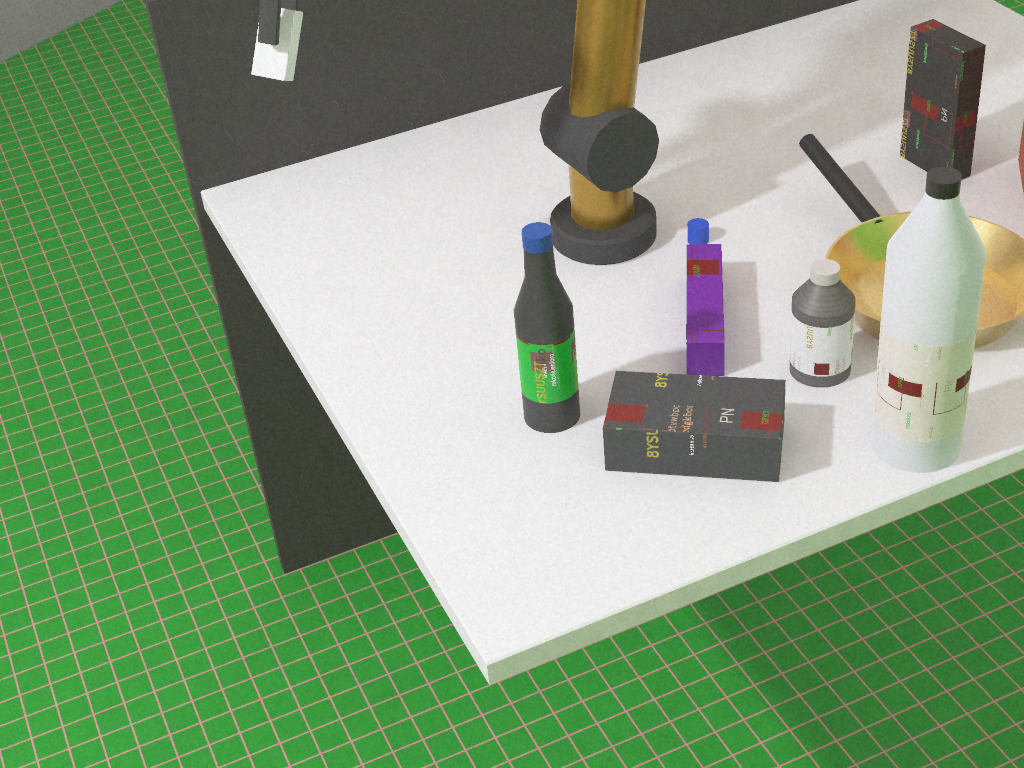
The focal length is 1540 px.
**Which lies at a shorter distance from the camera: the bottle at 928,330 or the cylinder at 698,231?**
The bottle.

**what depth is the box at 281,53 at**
Approximately 1.53 m.

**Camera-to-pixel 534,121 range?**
Approximately 2.14 m.

